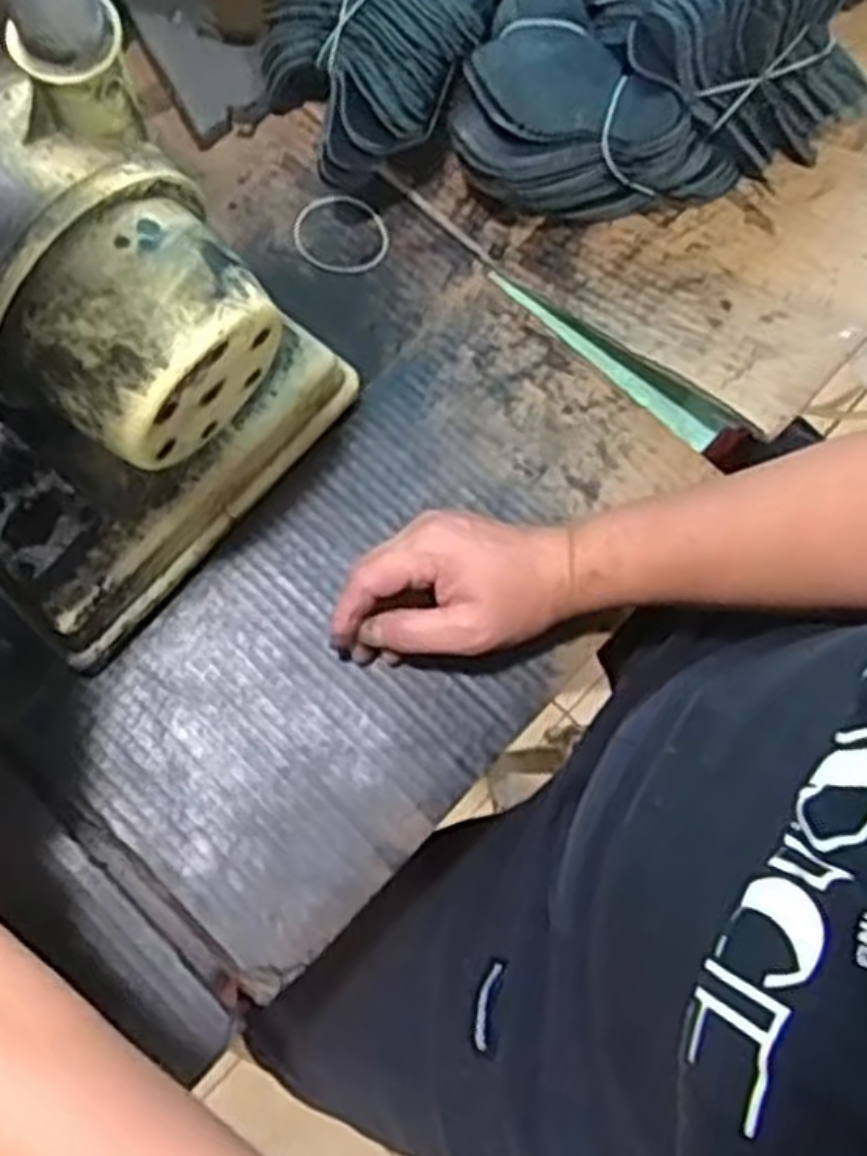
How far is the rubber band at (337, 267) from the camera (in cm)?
62.7
